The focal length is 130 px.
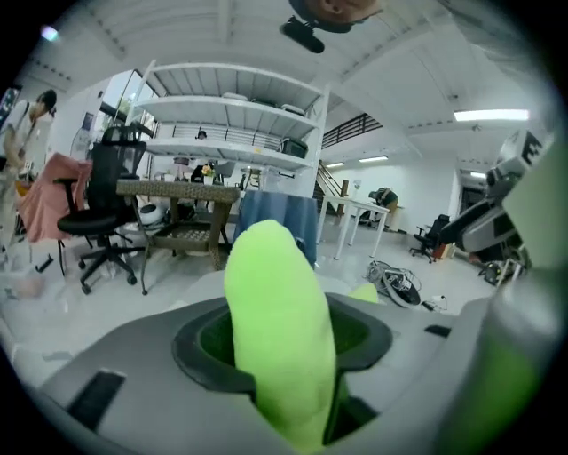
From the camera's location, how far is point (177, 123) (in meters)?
1.198

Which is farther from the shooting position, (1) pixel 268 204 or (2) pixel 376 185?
(2) pixel 376 185

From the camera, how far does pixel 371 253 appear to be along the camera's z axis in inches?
72.93

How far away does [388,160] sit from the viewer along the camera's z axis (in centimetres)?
372.4

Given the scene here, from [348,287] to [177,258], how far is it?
1374 mm

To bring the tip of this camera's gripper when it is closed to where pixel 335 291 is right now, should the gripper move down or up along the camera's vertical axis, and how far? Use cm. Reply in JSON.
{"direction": "down", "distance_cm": 27.7}

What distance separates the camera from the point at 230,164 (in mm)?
1690

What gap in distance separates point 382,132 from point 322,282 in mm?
4678

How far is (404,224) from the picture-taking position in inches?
126.51

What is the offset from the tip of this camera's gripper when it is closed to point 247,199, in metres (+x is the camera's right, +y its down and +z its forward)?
(-0.225, -0.219, 0.691)

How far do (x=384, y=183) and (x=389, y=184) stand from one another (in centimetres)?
18.4

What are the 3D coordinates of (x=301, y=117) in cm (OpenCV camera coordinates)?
(18.6, -106.5, 109.1)

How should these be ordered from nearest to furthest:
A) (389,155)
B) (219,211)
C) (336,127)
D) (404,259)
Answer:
(219,211), (404,259), (389,155), (336,127)

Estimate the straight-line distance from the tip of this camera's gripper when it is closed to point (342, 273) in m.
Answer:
1.400

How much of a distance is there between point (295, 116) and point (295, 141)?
246mm

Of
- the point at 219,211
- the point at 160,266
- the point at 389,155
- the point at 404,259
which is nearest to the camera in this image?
the point at 219,211

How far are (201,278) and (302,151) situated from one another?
138.6 cm

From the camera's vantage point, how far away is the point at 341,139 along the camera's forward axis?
14.561ft

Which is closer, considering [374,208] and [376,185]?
[374,208]

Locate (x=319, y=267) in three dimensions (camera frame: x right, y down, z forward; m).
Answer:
(0.386, 0.438, 1.343)

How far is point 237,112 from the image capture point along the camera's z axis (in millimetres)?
1081

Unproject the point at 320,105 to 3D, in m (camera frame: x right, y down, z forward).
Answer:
(0.440, -1.385, 1.185)

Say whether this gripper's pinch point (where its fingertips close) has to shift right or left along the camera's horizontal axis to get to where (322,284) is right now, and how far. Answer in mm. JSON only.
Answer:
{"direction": "right", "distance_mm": 207}

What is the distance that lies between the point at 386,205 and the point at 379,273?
3.239m

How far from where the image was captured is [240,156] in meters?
1.381

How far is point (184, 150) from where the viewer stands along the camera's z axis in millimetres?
1153

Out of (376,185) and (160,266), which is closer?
(160,266)
